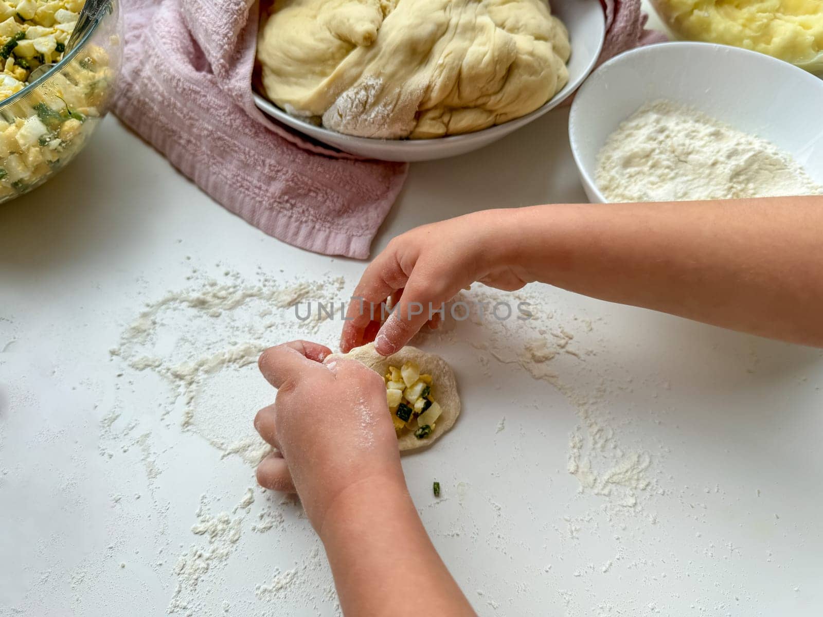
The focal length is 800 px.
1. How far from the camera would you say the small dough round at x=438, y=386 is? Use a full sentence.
The z-distance from the camera to the small dough round at x=438, y=386 is 43 cm.
